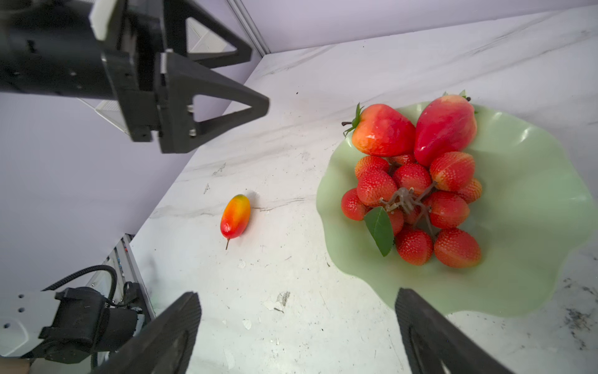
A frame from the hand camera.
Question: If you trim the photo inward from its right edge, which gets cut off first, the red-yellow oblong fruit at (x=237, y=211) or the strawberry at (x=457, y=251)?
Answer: the strawberry

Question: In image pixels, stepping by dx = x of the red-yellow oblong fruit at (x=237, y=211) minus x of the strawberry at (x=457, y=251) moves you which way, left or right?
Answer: left

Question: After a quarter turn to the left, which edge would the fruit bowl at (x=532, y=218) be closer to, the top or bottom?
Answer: top

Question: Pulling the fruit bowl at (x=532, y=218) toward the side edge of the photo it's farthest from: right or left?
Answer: left

